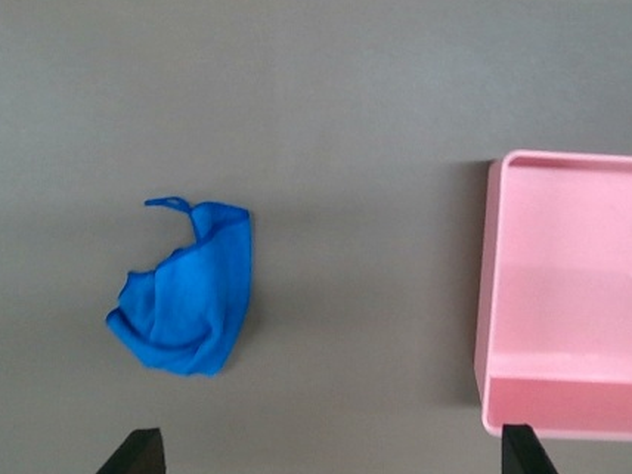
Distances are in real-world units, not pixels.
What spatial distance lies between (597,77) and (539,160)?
0.10 m

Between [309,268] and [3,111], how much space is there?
335mm

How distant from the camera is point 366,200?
558 mm

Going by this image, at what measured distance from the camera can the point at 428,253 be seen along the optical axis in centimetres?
56.0

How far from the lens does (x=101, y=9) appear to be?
55.5 cm

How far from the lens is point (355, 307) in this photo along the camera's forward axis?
1.899ft

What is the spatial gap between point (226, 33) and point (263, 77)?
53 mm

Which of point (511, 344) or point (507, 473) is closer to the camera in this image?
point (507, 473)

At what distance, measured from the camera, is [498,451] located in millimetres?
588

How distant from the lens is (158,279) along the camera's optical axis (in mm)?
554

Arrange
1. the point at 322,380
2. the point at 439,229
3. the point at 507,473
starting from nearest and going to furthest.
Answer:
the point at 507,473, the point at 439,229, the point at 322,380

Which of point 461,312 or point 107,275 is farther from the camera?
point 107,275

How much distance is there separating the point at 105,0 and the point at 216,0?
10.5 cm

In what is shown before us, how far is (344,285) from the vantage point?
22.68 inches

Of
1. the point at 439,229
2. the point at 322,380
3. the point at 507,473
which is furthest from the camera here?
the point at 322,380

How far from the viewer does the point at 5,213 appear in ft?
1.97

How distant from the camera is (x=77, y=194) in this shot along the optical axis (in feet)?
1.94

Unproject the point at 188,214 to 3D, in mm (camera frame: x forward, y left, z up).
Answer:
(581, 125, 22)

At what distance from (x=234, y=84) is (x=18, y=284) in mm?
303

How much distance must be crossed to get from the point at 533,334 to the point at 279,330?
25.8cm

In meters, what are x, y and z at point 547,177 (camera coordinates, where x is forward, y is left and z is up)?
(0.531, -0.223, 0.057)

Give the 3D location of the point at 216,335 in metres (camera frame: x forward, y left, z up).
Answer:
(0.557, 0.094, -0.094)

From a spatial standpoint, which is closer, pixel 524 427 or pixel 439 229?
pixel 524 427
